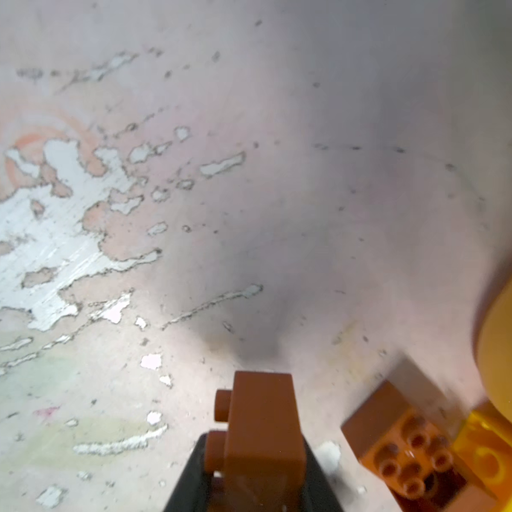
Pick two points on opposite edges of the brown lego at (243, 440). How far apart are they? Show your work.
Physical size ≈ 2.7 cm
Edge pixels: (206, 439), (304, 444)
Apparent size = √((304 − 206)² + (444 − 439)²) = 98 px
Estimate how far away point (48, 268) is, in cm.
10.1
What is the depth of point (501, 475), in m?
0.123
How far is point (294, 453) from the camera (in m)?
0.071
